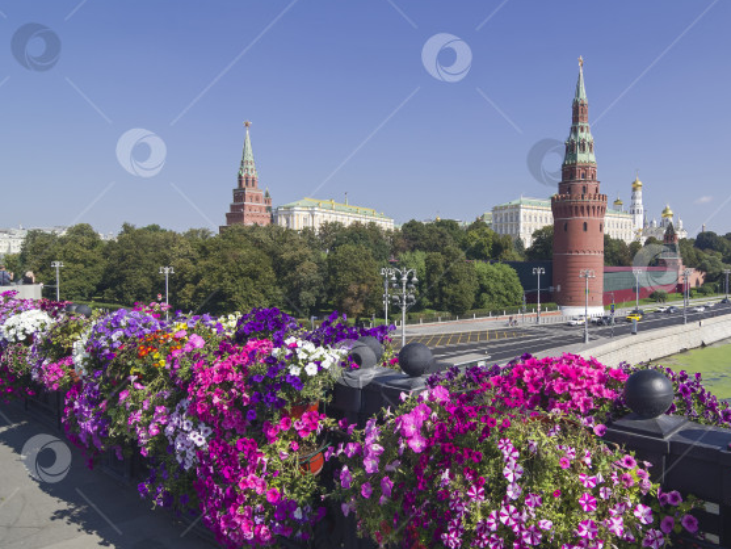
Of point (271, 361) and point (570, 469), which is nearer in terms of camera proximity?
point (570, 469)

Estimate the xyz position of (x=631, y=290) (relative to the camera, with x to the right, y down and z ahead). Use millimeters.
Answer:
(37017, 2302, 71043)

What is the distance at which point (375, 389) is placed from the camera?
3.79 m

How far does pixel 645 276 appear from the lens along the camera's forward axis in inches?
2844

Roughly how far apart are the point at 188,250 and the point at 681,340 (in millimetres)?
45686

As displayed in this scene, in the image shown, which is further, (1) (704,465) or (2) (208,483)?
(2) (208,483)

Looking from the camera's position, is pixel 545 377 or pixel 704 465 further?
pixel 545 377

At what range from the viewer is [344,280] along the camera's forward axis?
47.5 m

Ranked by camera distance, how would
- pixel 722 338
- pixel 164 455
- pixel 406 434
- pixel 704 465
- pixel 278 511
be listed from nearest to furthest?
pixel 704 465 < pixel 406 434 < pixel 278 511 < pixel 164 455 < pixel 722 338

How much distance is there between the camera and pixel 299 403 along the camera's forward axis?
13.1ft

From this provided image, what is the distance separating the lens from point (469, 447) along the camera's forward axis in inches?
105

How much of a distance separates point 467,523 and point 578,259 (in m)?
60.6

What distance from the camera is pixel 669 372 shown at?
347cm

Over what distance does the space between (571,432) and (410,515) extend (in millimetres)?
936

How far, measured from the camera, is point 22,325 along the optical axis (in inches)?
328

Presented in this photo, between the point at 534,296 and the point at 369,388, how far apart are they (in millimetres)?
63255

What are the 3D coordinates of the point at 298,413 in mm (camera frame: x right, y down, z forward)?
(-472, 1009, 3977)

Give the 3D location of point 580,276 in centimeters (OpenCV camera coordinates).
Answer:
(2419, 24, 5807)

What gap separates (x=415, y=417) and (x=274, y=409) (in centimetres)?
138

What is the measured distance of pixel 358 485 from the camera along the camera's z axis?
312cm

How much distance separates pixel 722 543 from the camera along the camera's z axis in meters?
2.41

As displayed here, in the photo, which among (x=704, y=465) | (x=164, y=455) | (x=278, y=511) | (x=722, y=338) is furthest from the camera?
(x=722, y=338)

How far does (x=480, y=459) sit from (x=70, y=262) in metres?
70.8
